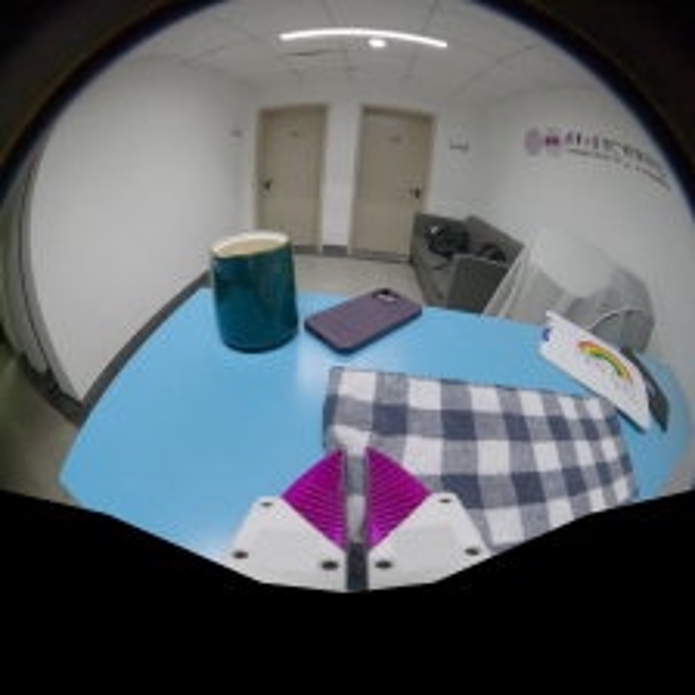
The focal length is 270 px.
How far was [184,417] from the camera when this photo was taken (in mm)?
213

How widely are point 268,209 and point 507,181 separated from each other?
9.939 feet

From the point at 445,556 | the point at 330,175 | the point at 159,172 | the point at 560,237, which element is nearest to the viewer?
the point at 445,556

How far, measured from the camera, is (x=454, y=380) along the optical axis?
265 millimetres

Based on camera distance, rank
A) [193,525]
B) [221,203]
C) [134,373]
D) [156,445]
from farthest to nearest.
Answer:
[221,203] > [134,373] > [156,445] > [193,525]

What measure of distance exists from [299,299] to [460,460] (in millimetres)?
315

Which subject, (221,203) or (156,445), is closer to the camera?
(156,445)

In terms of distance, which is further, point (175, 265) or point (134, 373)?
point (175, 265)

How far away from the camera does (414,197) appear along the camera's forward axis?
308.4cm

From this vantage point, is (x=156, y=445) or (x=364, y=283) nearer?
(x=156, y=445)

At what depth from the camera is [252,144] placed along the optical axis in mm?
2618

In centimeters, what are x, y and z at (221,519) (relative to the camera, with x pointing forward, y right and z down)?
(14.6, -8.9, 12.2)

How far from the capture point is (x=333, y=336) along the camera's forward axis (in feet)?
1.03

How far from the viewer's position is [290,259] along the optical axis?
0.915 feet

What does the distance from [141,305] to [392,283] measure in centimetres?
240.6

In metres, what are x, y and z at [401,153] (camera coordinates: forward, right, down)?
(2.757, 0.683, -2.456)

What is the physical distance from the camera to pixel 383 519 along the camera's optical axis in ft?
0.28

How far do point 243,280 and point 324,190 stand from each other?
3353 millimetres

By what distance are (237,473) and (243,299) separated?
6.58 inches

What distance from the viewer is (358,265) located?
10.477 ft

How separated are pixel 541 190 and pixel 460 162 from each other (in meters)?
1.55

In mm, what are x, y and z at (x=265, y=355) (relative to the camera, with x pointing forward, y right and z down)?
(296, -93, 10)

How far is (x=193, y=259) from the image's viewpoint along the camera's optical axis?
2322mm
